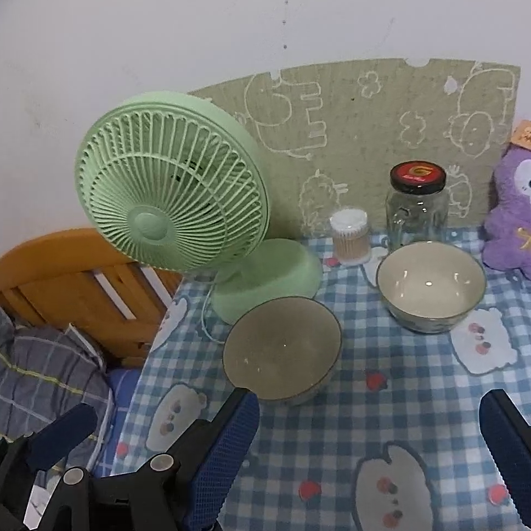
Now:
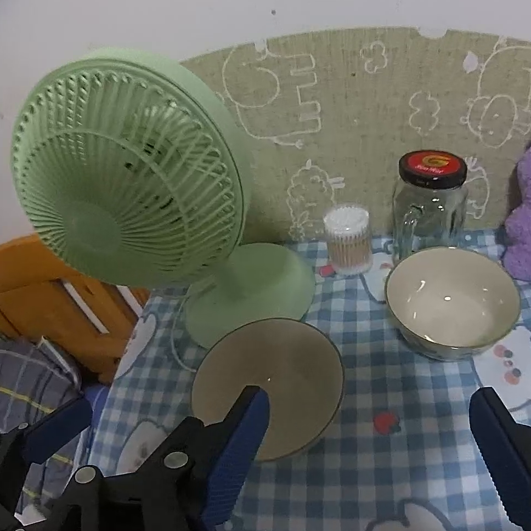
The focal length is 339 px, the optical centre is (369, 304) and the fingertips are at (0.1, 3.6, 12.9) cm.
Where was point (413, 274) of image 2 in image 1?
[399, 263]
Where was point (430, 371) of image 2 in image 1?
[414, 341]
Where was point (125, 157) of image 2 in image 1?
[178, 173]
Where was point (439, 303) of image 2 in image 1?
[422, 287]
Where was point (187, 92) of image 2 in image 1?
[221, 125]
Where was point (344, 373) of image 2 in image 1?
[343, 341]
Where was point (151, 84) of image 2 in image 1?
[195, 121]
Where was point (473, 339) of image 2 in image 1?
[447, 314]
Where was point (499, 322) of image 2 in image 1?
[469, 302]
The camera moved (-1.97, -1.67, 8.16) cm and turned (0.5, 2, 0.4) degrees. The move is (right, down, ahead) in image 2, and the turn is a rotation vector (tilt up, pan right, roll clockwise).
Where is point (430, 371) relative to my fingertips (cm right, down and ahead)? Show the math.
In image 1: (414, 341)
Lens distortion: small
Without the rotation = (414, 341) rotated by (-0.5, -2, -0.4) degrees = (402, 344)
Parallax in x = 402 − 430 = -28 px
Pixels from centre = 402 − 369 = 33 px
Depth = (focal length × move right − pixels from centre × move ahead) ÷ parallax = (339 × (-1.97) − 33 × 8.16) ÷ (-28) = (-667.83 − 269.28) ÷ (-28) = -937.11 ÷ (-28) = 33.5 cm
Right of the camera ≈ 6.2 cm
Down from the camera ≈ 6.8 cm
Offset = (right, down, depth) − fingertips = (6.2, 6.8, 33.5) − (0.1, 3.6, 12.9) = (6.1, 3.2, 20.6) cm
Is that point where the fingertips would close? no
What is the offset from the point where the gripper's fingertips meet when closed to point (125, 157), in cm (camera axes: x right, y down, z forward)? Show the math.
In image 1: (178, 173)
Lens distortion: too large to triangulate
Estimated depth ≈ 13.9 cm
Right of the camera ≈ -13.5 cm
Down from the camera ≈ -8.1 cm
Offset = (right, down, depth) − fingertips = (-13.5, -8.1, 13.9) − (0.1, 3.6, 12.9) = (-13.6, -11.7, 1.0) cm
Is that point where the fingertips would close? no
